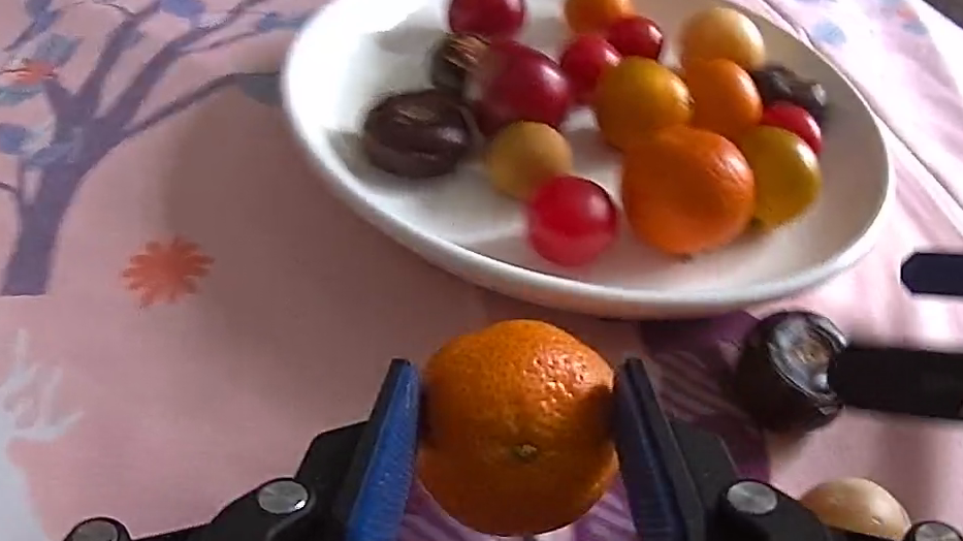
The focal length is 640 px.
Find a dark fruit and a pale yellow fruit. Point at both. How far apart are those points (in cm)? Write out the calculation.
Dark fruit: at (417, 135), depth ≈ 22.3 cm
Pale yellow fruit: at (525, 154), depth ≈ 21.4 cm
Offset across the image ≈ 3.9 cm
Depth offset = 22.3 - 21.4 = 0.9 cm
Straight-line distance = √(offset across the image² + depth offset²) = √(3.9² + 0.9²) = 4.0 cm
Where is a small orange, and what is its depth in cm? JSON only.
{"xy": [514, 396], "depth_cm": 11.5}
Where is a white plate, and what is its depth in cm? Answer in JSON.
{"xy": [365, 46], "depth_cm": 27.9}
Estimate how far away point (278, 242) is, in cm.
21.4
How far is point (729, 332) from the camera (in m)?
0.203
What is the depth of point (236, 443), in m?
0.159
